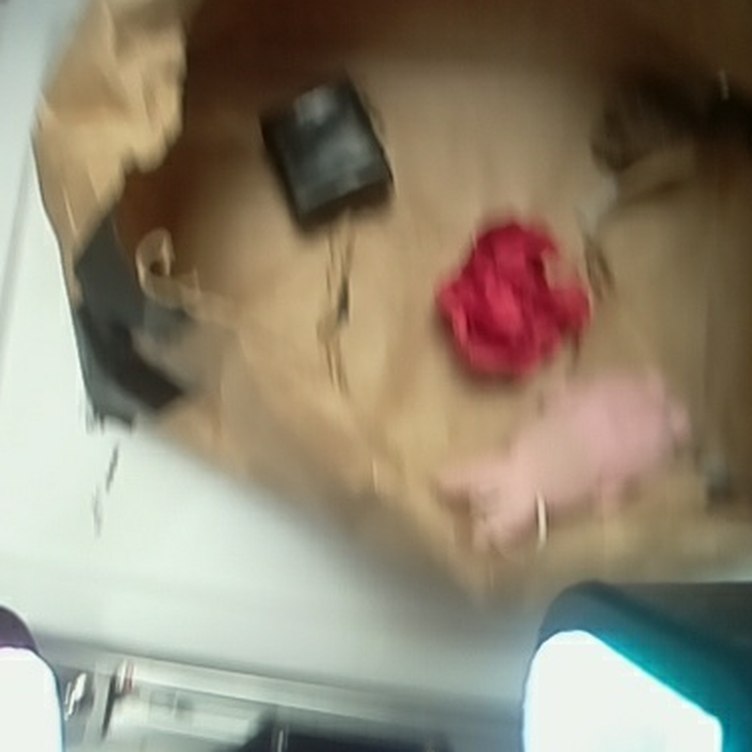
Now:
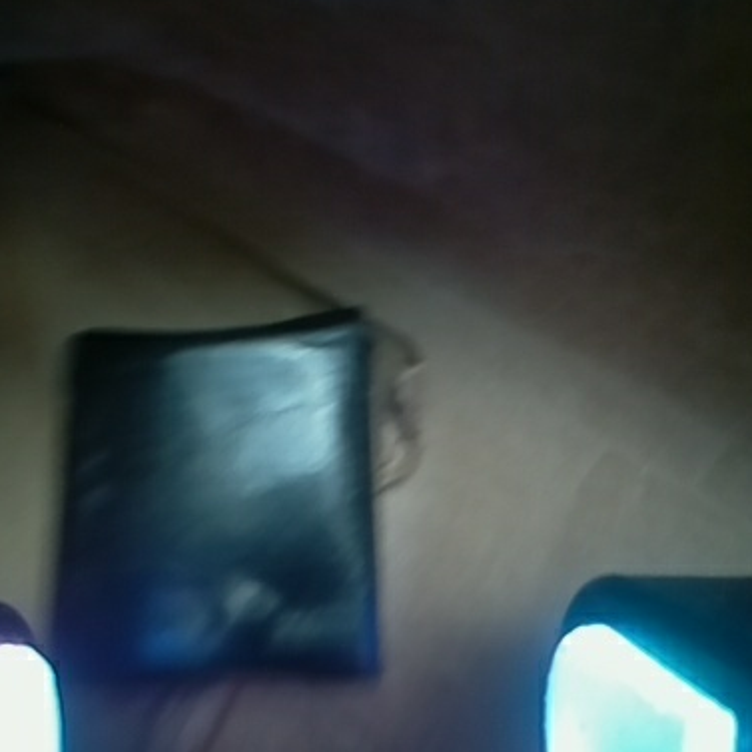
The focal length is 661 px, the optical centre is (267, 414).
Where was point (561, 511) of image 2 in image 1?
[433, 137]
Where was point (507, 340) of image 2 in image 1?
[391, 86]
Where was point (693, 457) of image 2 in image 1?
[476, 100]
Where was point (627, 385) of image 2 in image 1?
[441, 84]
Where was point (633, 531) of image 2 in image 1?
[462, 134]
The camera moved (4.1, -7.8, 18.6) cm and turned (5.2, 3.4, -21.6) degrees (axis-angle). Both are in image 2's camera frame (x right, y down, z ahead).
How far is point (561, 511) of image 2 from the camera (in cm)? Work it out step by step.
In image 1: (433, 137)
Lens distortion: small
Corrected for the turn = (433, 137) rotated by (-5.2, -3.4, 21.6) degrees = (464, 277)
Shift in y = 277 - 511 = -234 px
Pixels from centre = 277 - 414 = -137 px
Depth = (focal length * move down - pixels from centre * move ahead) / shift = (661 * (-7.8) - (-137) * 18.6) / (-234) = (-5155.8 - (-2548.2)) / (-234) = -2607.6 / (-234) = 11.1 cm
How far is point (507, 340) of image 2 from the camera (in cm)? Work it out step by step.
In image 1: (391, 86)
Lens distortion: too large to triangulate
Estimated depth ≈ 11.0 cm
